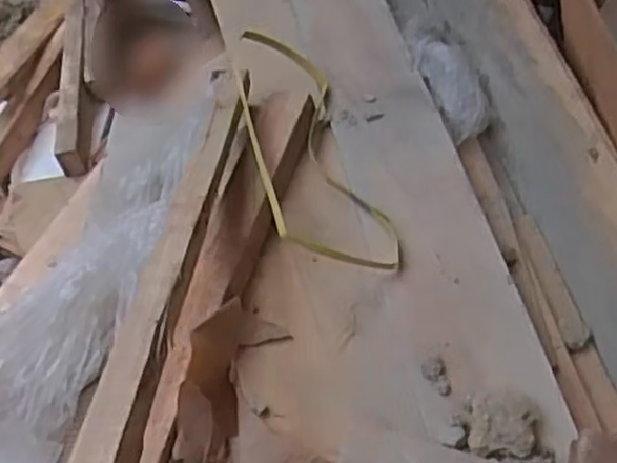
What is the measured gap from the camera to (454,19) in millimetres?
1184

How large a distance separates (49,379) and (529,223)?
599 millimetres

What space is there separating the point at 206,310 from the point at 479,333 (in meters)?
0.295

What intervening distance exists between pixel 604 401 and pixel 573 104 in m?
0.318

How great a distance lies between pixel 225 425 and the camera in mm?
834

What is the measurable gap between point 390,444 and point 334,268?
23.8cm

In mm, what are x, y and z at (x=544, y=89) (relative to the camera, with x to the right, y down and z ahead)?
(277, -166, 953)

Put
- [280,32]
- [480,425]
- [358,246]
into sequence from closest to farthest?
[480,425] → [358,246] → [280,32]

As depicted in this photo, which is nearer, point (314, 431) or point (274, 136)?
point (314, 431)

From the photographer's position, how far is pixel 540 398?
2.631 feet

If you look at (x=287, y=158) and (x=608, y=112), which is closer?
(x=608, y=112)

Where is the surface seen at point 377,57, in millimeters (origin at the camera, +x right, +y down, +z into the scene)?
(97, -243, 1135)

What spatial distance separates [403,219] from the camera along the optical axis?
92.1 centimetres

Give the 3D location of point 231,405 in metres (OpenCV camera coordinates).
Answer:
(-0.081, 0.184, 0.845)

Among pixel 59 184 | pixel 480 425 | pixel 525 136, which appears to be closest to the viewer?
pixel 480 425

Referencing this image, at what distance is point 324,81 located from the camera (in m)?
1.072

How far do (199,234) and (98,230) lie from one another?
326 mm

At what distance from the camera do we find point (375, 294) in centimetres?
88.0

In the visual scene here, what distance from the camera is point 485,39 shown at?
1.101 meters

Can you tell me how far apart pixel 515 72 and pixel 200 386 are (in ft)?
1.832

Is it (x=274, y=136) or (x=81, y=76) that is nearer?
(x=274, y=136)

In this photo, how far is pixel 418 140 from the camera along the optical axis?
0.995 meters

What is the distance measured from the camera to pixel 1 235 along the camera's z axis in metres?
1.392
